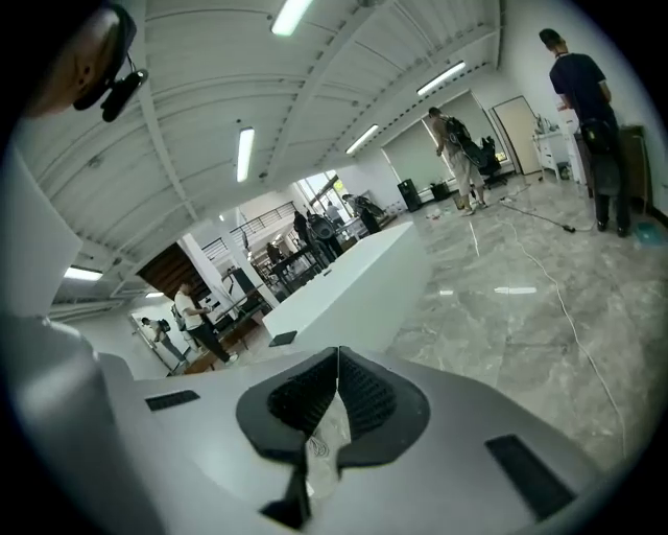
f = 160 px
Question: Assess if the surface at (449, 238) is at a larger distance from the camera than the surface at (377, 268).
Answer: yes

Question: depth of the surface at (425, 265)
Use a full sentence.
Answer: The photo places the surface at (425, 265) at a depth of 1.36 metres.

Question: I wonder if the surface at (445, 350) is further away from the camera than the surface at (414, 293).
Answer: no

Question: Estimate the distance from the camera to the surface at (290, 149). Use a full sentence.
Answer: The surface at (290, 149) lies at roughly 2.74 metres from the camera.

